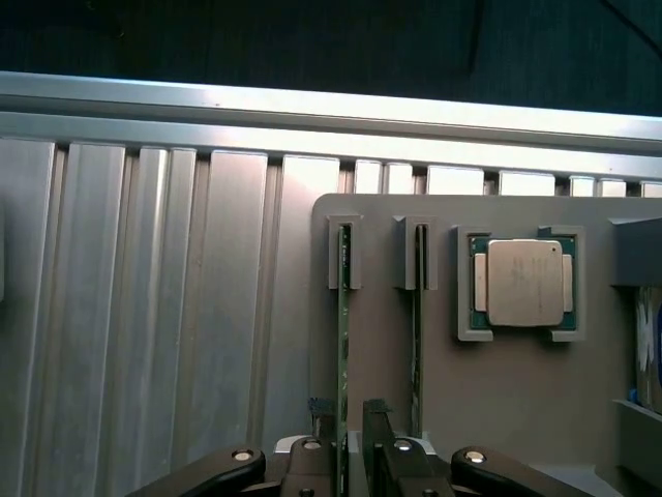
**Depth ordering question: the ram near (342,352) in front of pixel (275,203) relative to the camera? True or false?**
True.

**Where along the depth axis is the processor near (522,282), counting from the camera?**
20.0 centimetres.

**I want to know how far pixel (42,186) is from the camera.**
22.3 centimetres.

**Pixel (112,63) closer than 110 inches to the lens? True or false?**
True.

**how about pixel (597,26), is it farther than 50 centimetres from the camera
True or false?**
True.

